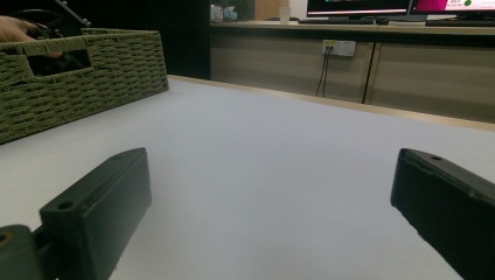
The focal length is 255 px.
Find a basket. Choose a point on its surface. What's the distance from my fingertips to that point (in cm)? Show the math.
Where the fingertips would meet: at (267, 154), depth ≈ 11.2 cm
Basket: at (81, 81), depth ≈ 39.3 cm
Forward = object depth - fingertip depth = 39.3 - 11.2 = 28.1 cm
Right of the fingertips ≈ -26.6 cm
Down from the fingertips ≈ -9.6 cm
Distance = √(forward² + right² + down²) = √(28.1² + (-26.6)² + (-9.6)²) = 39.9 cm
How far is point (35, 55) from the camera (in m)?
0.342
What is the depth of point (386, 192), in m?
0.237
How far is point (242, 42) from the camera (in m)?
1.630
